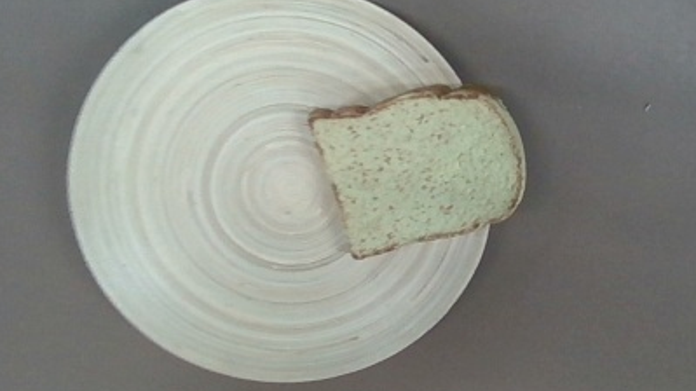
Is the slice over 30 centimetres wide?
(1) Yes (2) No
2
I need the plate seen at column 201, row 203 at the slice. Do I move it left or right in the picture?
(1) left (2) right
2
